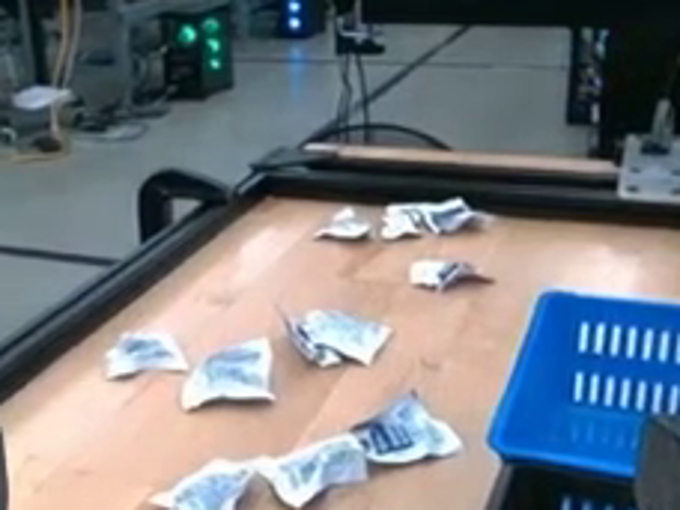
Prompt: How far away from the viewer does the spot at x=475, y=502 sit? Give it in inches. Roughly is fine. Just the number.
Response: 17

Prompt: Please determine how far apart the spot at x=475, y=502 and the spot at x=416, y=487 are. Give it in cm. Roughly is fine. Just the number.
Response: 3

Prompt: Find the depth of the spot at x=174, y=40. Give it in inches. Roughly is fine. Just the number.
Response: 156

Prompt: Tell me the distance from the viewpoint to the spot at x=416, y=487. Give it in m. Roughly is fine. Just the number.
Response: 0.43

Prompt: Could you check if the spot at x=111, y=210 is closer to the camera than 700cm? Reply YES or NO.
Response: YES

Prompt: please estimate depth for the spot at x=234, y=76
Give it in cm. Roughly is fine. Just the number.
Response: 441

